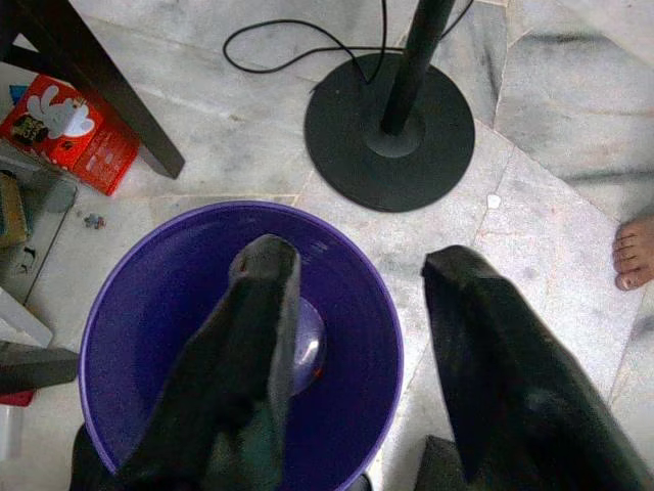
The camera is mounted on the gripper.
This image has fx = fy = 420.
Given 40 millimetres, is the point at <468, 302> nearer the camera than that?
no
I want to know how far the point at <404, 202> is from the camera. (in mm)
686 millimetres
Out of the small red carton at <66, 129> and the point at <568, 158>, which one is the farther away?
the point at <568, 158>
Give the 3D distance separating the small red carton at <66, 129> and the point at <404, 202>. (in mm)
508 millimetres
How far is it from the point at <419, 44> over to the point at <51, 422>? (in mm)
727 millimetres
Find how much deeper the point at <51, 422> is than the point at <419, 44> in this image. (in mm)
111 millimetres
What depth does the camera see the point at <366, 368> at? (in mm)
440 millimetres
